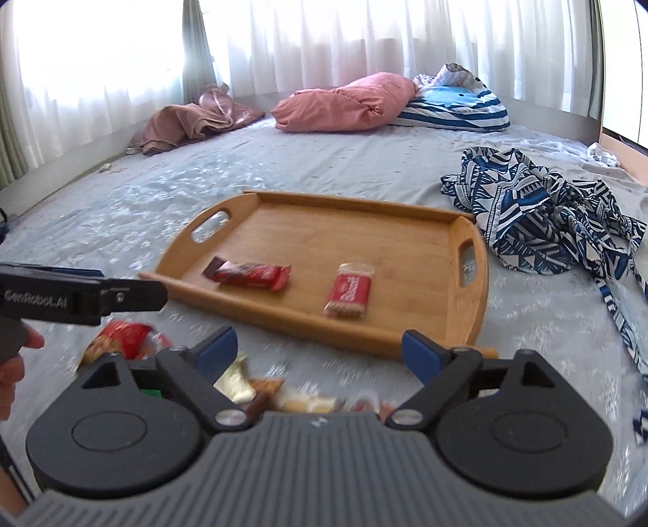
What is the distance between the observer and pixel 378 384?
21.6 centimetres

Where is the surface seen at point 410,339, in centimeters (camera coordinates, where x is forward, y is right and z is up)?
(11.8, 3.7, -3.4)

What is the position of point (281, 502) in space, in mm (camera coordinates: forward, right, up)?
(35, -6, -37)

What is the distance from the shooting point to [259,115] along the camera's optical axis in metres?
1.504

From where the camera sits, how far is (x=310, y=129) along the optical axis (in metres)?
1.014

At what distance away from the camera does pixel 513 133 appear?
39.47 inches

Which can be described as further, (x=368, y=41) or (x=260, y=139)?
(x=368, y=41)

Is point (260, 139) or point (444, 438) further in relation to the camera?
point (260, 139)

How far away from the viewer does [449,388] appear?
0.066 m

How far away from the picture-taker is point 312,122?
1006 millimetres

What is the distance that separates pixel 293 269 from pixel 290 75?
1.550 meters

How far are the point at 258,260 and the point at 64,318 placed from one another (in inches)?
10.23

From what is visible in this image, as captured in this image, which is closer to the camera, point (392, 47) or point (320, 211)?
point (320, 211)

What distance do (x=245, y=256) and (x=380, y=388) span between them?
9.21 inches

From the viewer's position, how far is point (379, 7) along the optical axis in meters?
1.119

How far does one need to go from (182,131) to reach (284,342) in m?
1.245

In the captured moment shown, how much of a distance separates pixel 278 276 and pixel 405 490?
0.278 m

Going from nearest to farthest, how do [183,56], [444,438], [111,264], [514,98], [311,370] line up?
[444,438]
[311,370]
[111,264]
[514,98]
[183,56]

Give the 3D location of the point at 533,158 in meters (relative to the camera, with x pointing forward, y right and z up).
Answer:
(0.725, 0.656, 0.309)

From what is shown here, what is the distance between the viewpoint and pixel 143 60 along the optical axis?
116.1 cm

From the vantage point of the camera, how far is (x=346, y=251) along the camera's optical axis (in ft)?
1.182

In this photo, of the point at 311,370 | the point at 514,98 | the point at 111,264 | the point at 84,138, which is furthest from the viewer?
the point at 514,98

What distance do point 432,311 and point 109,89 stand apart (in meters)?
1.637
